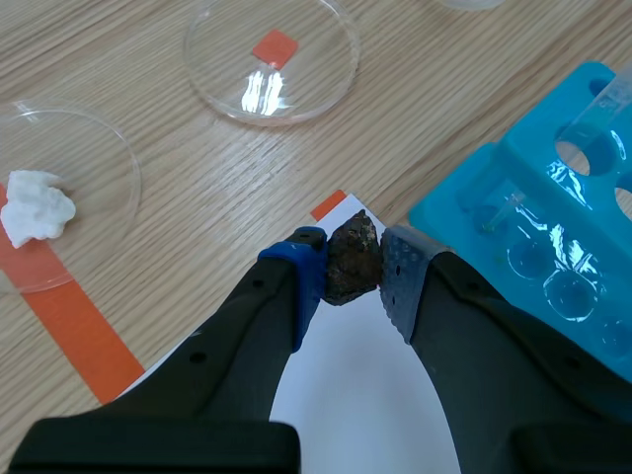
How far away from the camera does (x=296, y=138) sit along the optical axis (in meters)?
0.19

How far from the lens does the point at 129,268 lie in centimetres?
16.7

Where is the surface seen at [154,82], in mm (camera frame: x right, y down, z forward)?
(-84, -83, 197)

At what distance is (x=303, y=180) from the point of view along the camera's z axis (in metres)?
0.18

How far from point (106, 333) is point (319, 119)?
0.450ft

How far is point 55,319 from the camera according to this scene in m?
0.16

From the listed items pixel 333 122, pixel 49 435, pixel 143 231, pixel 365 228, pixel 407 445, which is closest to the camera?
pixel 49 435

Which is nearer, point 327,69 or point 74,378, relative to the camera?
point 74,378

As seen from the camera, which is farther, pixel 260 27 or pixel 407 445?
pixel 260 27

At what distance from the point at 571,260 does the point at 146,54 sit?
22.8cm

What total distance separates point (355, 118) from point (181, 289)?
0.386 ft

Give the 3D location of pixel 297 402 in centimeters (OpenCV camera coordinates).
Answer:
(-0.9, 6.3, 15.3)

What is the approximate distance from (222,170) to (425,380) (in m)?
0.13

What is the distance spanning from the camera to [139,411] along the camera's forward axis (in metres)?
0.06

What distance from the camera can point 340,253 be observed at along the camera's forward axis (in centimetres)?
12.3

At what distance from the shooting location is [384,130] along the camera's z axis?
7.67 inches

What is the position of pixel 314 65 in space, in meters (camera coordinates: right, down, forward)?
(-0.003, -0.094, 0.203)

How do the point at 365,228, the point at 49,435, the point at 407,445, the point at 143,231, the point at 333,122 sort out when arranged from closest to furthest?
the point at 49,435 < the point at 365,228 < the point at 407,445 < the point at 143,231 < the point at 333,122

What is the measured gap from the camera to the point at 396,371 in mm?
158

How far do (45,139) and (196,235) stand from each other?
0.294 feet

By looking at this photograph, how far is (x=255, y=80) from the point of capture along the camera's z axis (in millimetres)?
199

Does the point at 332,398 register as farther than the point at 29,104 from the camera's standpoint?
No

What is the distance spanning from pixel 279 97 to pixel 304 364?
5.12 inches
